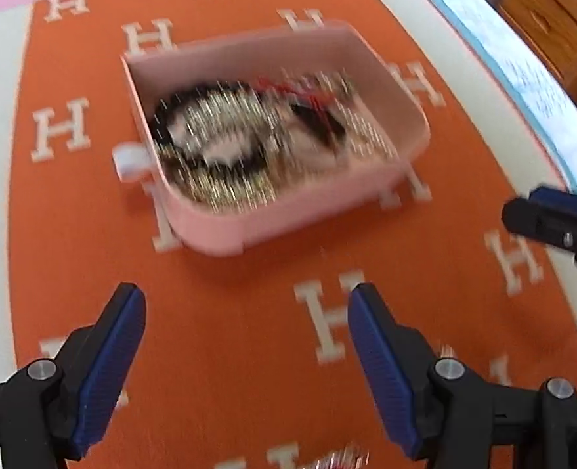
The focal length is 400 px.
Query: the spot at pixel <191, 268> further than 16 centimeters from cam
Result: yes
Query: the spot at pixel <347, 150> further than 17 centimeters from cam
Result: yes
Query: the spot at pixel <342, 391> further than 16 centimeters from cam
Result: yes
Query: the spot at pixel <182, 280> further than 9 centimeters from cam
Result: yes
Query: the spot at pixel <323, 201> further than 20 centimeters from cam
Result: yes
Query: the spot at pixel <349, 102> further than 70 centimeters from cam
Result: no
